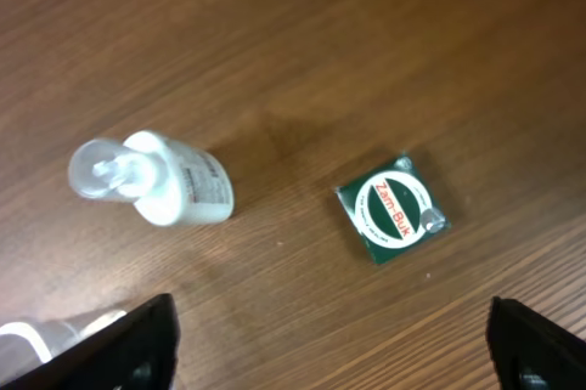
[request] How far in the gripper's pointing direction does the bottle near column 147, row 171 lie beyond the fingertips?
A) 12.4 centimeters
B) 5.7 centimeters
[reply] A) 12.4 centimeters
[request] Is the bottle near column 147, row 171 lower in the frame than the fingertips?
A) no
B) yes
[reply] A) no
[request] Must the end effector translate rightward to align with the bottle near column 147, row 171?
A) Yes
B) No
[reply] B) No
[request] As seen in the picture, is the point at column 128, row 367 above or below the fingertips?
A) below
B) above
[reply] A) below
